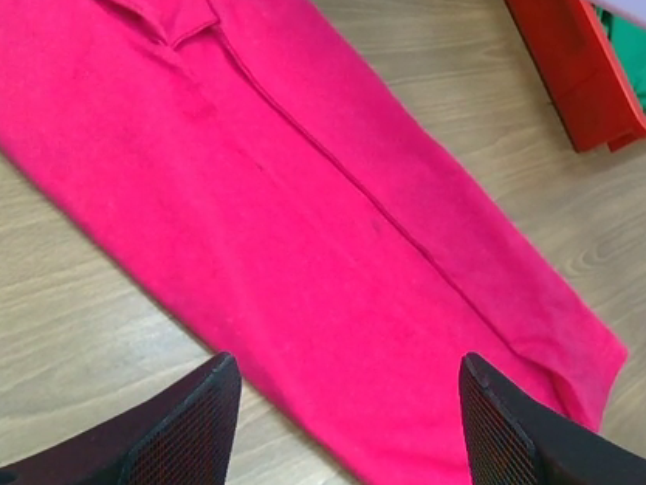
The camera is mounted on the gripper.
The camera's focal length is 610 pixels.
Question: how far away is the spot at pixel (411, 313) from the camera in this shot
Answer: From the viewpoint of this photo, the spot at pixel (411, 313) is 41.6 cm away.

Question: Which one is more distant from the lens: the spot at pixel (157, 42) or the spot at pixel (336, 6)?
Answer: Of the spot at pixel (157, 42) and the spot at pixel (336, 6), the camera is farther from the spot at pixel (336, 6).

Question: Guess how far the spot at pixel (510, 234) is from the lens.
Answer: Looking through the camera, the spot at pixel (510, 234) is about 48.8 cm away.

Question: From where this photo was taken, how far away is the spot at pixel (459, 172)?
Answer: The spot at pixel (459, 172) sits 48.1 cm from the camera.

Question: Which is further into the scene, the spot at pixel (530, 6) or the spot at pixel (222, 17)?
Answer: Of the pair the spot at pixel (530, 6) and the spot at pixel (222, 17), the one farther out is the spot at pixel (530, 6).

